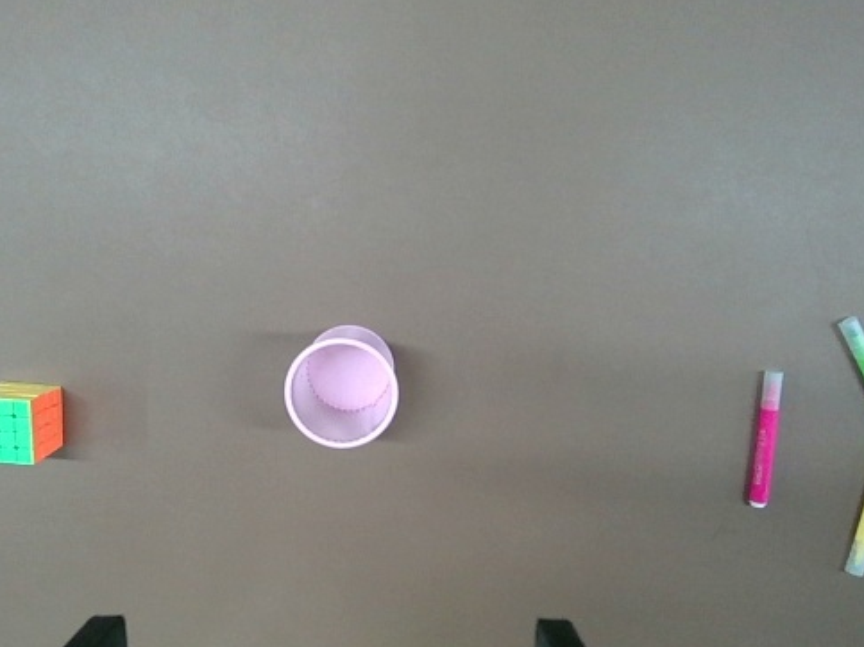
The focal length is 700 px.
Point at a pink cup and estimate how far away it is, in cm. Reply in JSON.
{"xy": [340, 392], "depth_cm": 64.0}
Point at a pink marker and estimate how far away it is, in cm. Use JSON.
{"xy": [773, 379], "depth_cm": 63.2}
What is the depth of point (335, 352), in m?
0.63
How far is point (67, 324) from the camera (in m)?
0.64
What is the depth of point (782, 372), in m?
0.64
